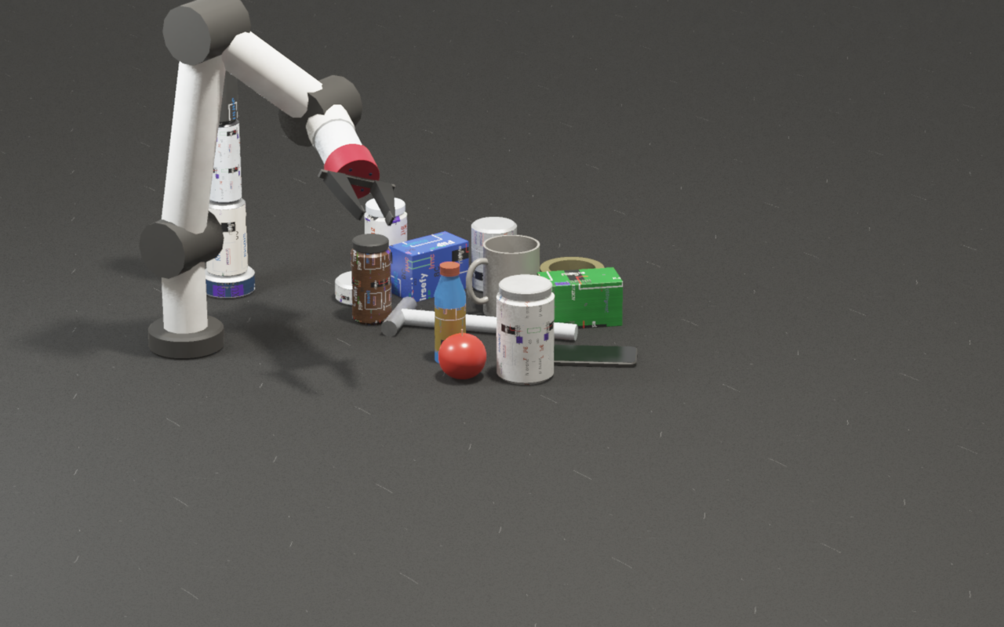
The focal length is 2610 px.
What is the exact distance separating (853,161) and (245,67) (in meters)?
1.504

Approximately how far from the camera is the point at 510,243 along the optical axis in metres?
4.183

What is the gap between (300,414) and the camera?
3.787 metres

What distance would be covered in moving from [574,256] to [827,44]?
1505 mm

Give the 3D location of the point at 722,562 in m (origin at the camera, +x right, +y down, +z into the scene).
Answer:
(0.281, 0.318, 3.334)

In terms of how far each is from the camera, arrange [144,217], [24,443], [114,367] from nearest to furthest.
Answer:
[24,443]
[114,367]
[144,217]

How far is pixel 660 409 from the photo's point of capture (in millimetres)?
3802

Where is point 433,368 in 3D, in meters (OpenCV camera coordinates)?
(-0.104, 0.084, 3.951)

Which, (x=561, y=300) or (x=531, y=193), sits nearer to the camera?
(x=561, y=300)

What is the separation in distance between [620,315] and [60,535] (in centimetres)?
107.4

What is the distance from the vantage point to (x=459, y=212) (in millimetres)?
4645

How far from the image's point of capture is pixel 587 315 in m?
4.101

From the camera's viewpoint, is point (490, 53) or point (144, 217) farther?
point (490, 53)

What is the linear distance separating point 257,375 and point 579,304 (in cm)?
52.7

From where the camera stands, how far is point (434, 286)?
4232 millimetres

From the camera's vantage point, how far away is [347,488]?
3546 mm

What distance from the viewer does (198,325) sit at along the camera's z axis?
399.8 cm
